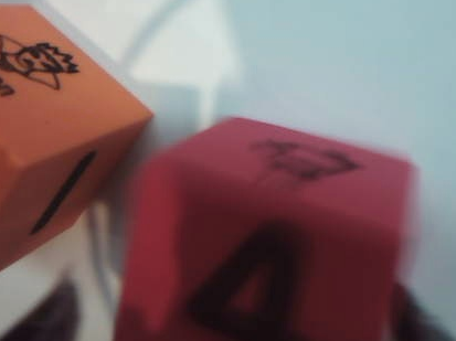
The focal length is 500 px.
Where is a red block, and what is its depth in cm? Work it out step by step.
Position in the image: (268, 238)
Edges: (131, 235), (394, 271)
Apparent size = √((394 - 131)² + (271 - 235)²) = 265 px
Real size ≈ 4.7 cm
Distance = focal length · real size / apparent size = 500 · 4.7 / 265 = 8.9 cm
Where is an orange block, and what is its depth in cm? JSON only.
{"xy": [28, 125], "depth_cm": 10.8}
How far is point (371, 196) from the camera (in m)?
0.10
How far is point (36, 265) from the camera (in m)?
0.17
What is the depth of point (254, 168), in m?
0.10
